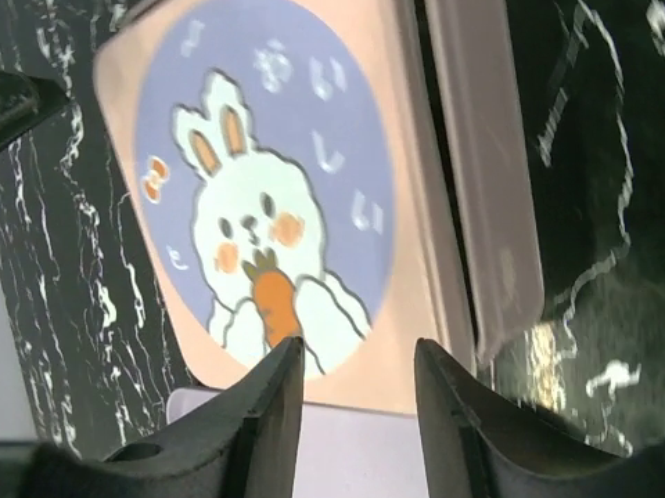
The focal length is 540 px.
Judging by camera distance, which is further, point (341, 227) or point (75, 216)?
point (75, 216)

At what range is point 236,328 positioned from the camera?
0.261 metres

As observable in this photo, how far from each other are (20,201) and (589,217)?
20.95 inches

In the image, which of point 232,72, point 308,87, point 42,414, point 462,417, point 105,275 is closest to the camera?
point 462,417

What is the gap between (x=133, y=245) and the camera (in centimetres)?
42.5

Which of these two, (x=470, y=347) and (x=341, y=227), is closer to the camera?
(x=470, y=347)

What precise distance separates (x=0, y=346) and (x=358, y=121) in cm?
65.7

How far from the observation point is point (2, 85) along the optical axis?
23.1 cm

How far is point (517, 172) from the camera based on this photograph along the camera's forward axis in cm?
19.5

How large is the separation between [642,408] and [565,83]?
0.426 feet

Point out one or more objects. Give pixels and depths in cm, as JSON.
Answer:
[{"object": "bunny tin", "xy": [473, 151], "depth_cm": 18.2}, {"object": "cartoon rabbit", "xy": [255, 255], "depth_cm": 24.0}, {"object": "pink tin lid", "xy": [331, 303], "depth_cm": 21.1}]

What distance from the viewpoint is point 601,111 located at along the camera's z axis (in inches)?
7.73

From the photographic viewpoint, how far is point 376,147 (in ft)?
0.604

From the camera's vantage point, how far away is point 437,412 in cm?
10.6

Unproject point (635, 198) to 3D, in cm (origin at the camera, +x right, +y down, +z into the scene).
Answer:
(11.1, -1.9, 19.3)

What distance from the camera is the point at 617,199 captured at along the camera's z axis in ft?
0.648

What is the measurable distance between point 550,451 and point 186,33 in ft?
0.730

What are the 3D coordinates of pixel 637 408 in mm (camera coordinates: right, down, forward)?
(121, 63, 203)
